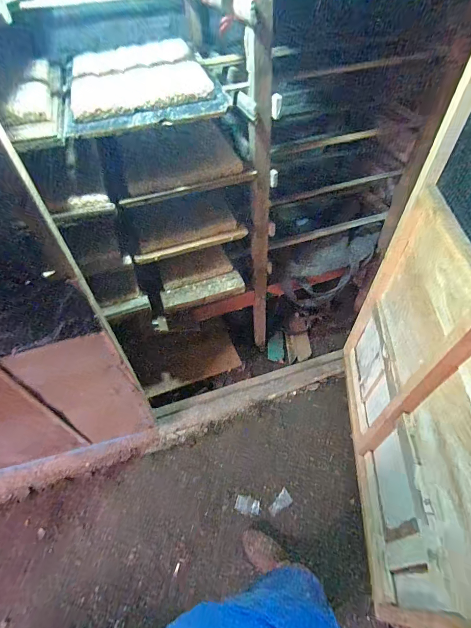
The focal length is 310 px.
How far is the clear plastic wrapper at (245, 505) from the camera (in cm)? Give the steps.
Edge pixels: (234, 506), (260, 506)
Physical span ≈ 10.7 cm
Span in pixels = 260 - 234 = 26 px
Distance = focal length * physical span / span in pixels = 310 * 10.7 / 26 = 127.6 cm
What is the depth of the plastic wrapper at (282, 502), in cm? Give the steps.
Edge pixels: (289, 493), (272, 516)
Physical span ≈ 11.7 cm
Span in pixels = sqrt((289 - 272)^2 + (516 - 493)^2) = 29 px
Distance = focal length * physical span / span in pixels = 310 * 11.7 / 29 = 125.1 cm
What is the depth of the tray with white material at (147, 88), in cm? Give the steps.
Edge pixels: (64, 121), (227, 93)
Physical span ≈ 42.5 cm
Span in pixels = sqrt((227 - 64)^2 + (121 - 93)^2) = 165 px
Distance = focal length * physical span / span in pixels = 310 * 42.5 / 165 = 79.8 cm
